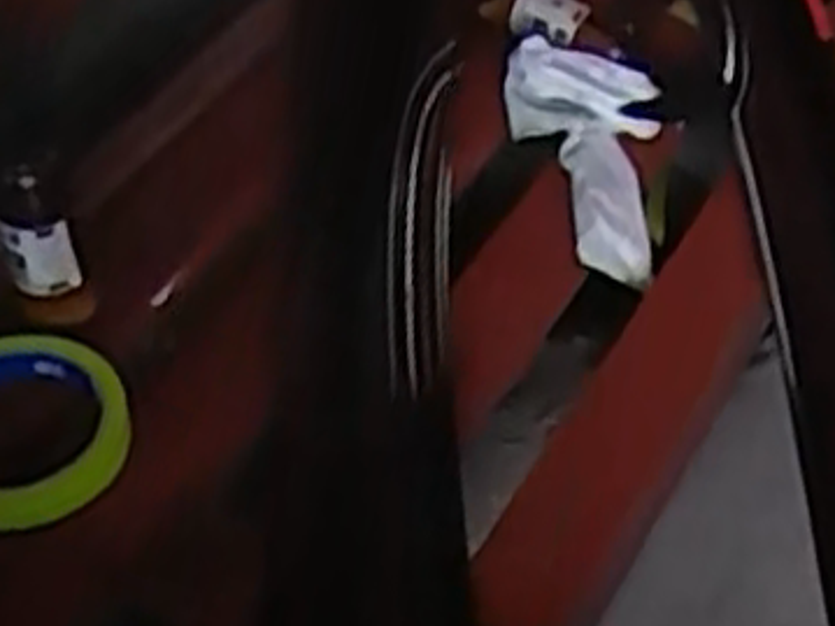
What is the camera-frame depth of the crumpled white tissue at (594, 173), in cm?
92.4
